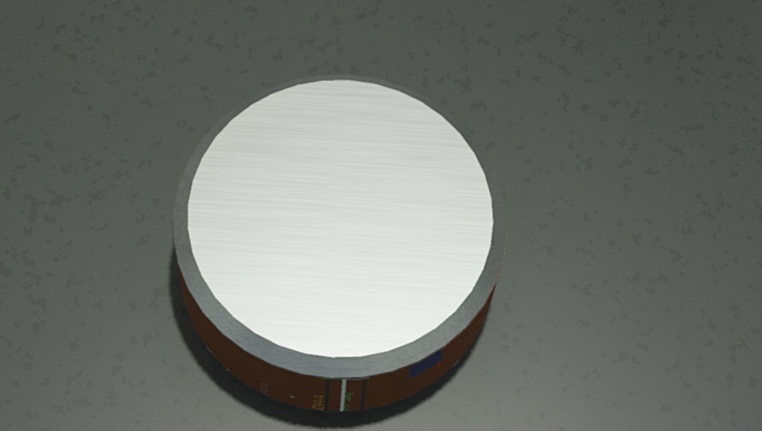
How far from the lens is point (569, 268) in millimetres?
451

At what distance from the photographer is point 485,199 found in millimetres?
419

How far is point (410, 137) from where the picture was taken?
1.397 feet

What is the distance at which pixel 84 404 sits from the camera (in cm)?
42.8

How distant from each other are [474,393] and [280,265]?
0.065 m

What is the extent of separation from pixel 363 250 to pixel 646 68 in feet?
0.384

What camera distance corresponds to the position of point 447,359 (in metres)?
0.421

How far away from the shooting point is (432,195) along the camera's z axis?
0.419 m

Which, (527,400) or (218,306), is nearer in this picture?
(218,306)

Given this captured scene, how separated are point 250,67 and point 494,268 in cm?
10.4

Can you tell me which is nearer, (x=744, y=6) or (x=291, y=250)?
(x=291, y=250)

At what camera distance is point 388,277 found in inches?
16.11

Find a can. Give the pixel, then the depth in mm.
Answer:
(339, 241), 413 mm

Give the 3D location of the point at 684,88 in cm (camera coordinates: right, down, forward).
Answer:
(8.8, -3.7, 47.6)

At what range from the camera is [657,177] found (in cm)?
46.4

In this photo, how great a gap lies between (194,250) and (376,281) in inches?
1.81

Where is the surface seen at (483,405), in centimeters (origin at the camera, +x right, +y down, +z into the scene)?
(2.7, 5.0, 43.3)

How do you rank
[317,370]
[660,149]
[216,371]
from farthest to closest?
[660,149], [216,371], [317,370]
